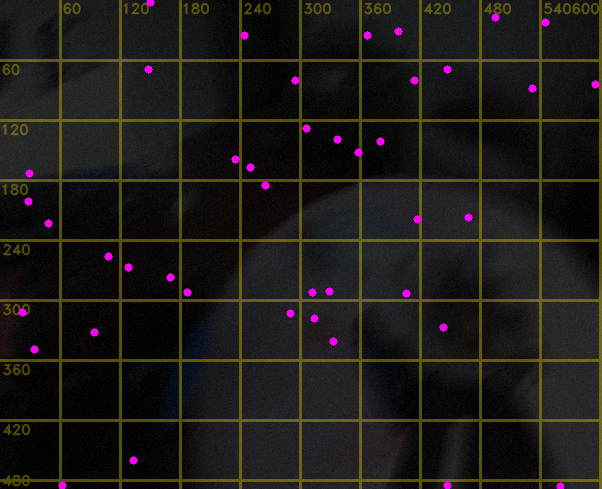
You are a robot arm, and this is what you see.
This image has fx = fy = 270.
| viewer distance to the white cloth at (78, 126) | 35.3cm |
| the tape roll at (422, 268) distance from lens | 22.7cm |
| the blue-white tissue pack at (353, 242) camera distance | 22.1cm |
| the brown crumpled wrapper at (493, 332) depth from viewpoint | 14.3cm |
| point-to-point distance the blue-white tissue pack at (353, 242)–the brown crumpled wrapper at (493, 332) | 13.4cm |
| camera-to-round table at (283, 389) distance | 15.3cm |
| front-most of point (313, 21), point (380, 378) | point (380, 378) |
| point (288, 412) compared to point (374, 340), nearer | point (374, 340) |
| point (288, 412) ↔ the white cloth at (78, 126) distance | 58.6cm |
